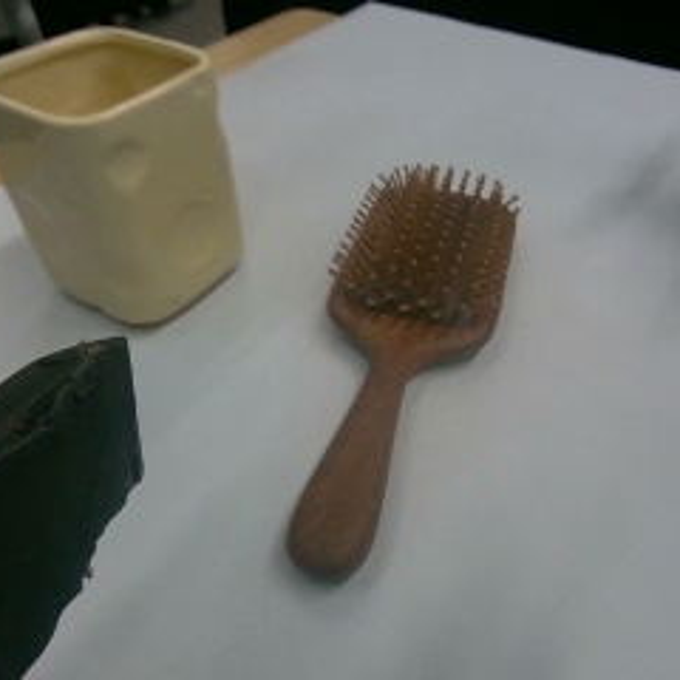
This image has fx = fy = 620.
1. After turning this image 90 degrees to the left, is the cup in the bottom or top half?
bottom
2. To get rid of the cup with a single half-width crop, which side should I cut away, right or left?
left
